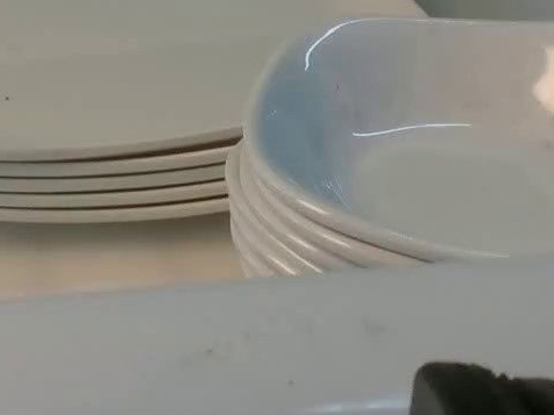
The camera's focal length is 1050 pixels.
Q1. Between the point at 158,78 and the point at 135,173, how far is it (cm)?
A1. 6.9 cm

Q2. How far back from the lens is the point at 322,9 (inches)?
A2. 17.9 in

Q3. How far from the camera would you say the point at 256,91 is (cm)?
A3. 29.5 cm

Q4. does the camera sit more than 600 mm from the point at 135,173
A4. No

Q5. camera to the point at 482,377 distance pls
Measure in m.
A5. 0.115 m

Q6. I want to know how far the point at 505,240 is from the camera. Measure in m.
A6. 0.284 m

